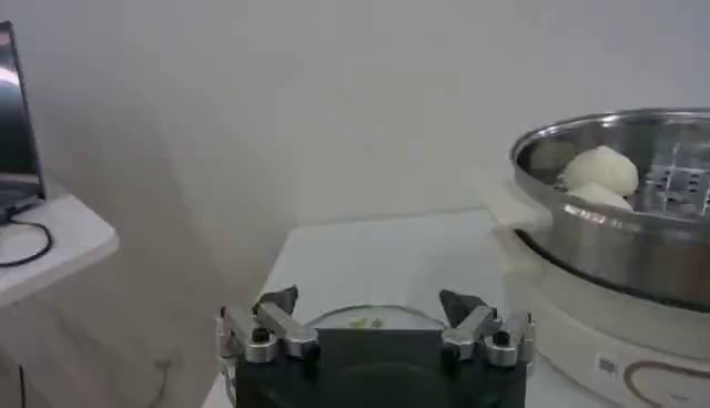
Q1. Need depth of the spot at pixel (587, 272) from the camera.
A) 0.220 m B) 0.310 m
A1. B)

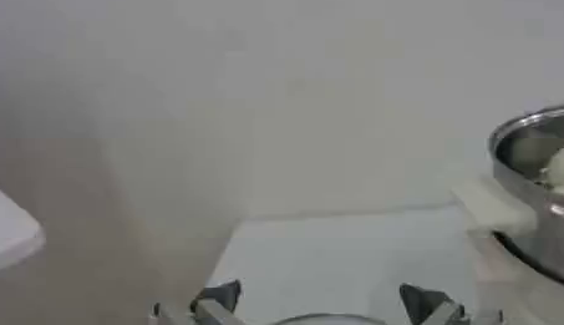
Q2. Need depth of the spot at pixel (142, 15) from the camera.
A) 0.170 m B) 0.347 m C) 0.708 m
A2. C)

